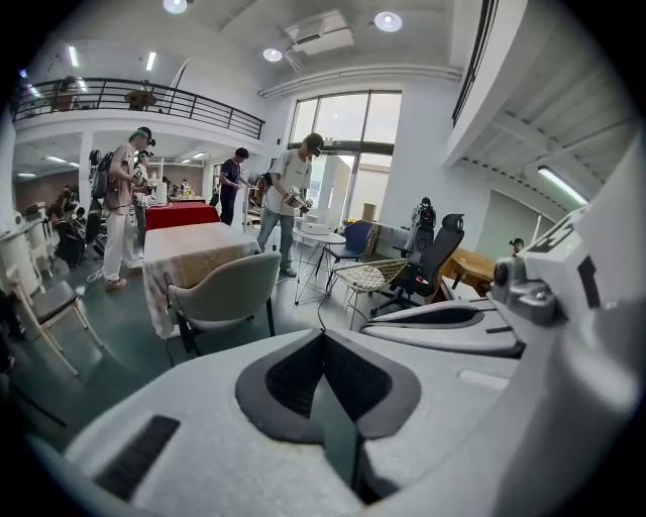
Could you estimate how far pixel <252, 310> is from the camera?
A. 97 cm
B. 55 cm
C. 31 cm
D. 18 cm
B. 55 cm

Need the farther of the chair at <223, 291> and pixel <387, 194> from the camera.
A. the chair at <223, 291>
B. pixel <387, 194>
B. pixel <387, 194>

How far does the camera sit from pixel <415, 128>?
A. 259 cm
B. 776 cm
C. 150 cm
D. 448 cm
A. 259 cm

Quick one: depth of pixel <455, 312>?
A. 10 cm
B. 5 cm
A. 10 cm

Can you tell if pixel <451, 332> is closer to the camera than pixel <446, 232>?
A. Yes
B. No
A. Yes

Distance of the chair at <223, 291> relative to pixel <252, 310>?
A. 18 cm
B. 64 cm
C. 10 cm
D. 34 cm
A. 18 cm

